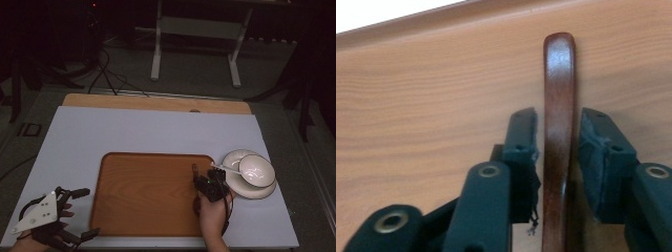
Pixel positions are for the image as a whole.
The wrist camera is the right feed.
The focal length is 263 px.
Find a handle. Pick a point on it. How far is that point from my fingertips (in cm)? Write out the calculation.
Where the fingertips would meet: at (552, 134), depth ≈ 11.2 cm
Handle: at (558, 70), depth ≈ 12.8 cm
Ahead = object depth - fingertip depth = 12.8 - 11.2 = 1.6 cm
Right of the fingertips ≈ 0.4 cm
Down from the fingertips ≈ -3.0 cm
Total distance = √(ahead² + right² + down²) = √(1.6² + 0.4² + (-3.0)²) = 3.4 cm
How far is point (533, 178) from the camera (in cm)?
8.0
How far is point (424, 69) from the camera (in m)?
0.17
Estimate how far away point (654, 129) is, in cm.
10.8
